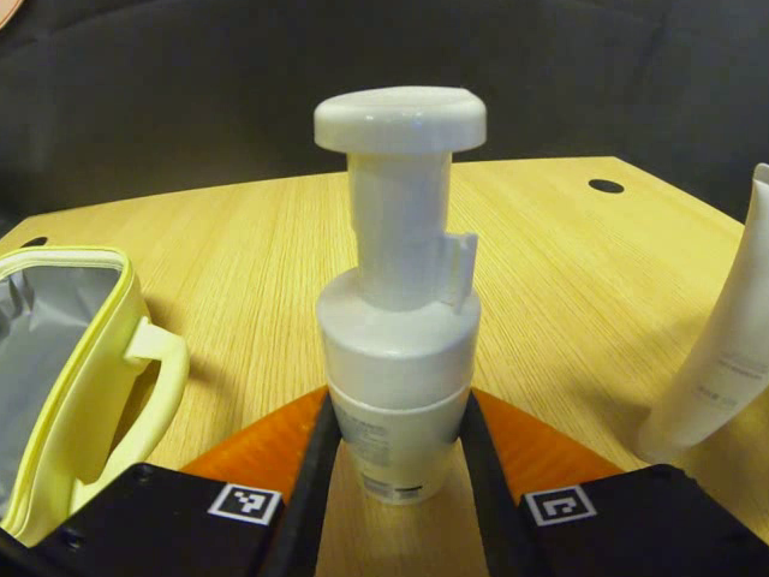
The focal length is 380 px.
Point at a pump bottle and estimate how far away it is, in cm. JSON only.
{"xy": [398, 326], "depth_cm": 9.6}
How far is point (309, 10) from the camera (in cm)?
38.8
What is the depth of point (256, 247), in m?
0.375
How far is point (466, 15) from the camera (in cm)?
43.2
